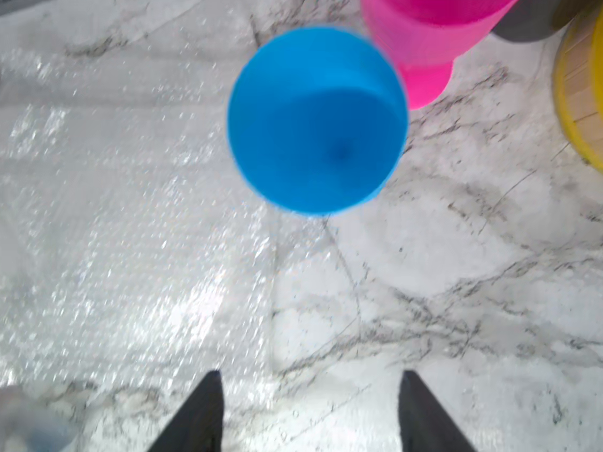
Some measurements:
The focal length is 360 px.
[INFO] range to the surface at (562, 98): 10.2in
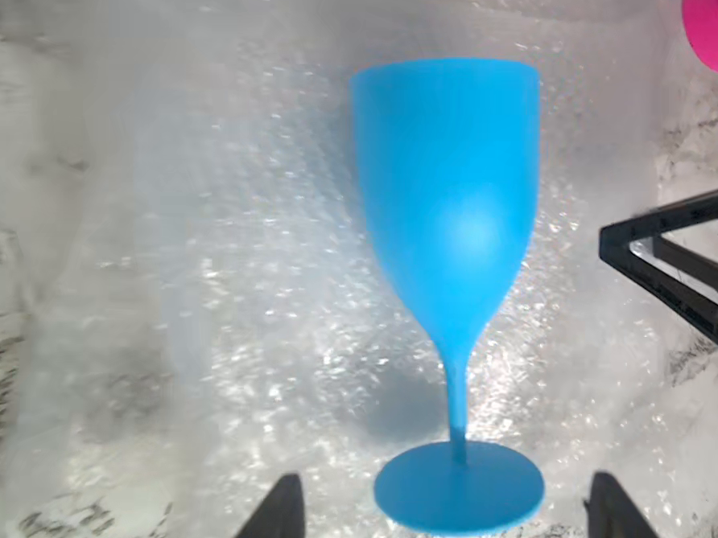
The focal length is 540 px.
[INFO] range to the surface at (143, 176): 9.2in
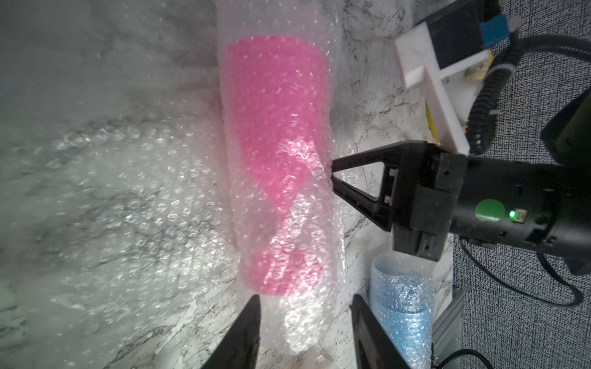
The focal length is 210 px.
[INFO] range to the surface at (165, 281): 6.9in
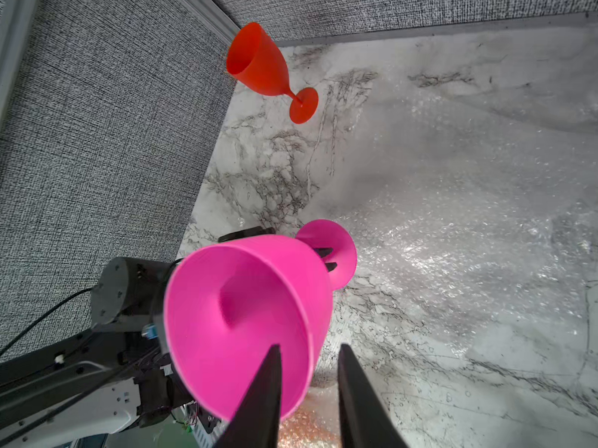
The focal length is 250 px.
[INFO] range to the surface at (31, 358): 10.9in
